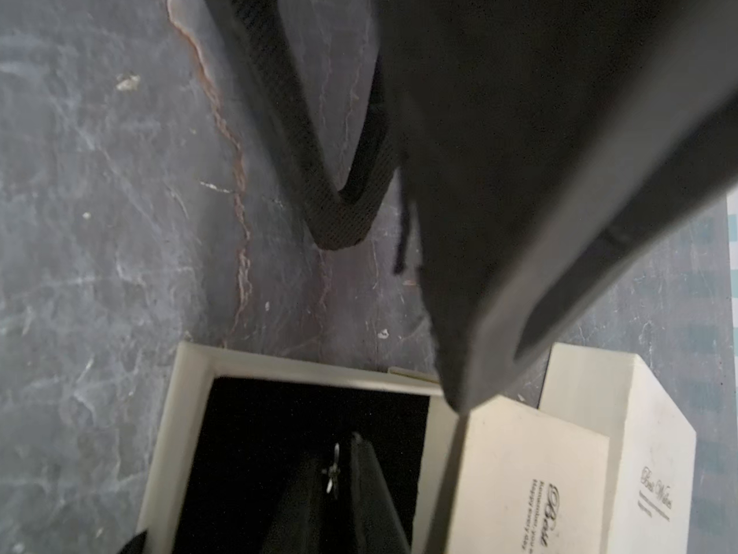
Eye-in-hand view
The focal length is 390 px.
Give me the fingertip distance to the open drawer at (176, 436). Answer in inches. Roughly 1.5 inches.
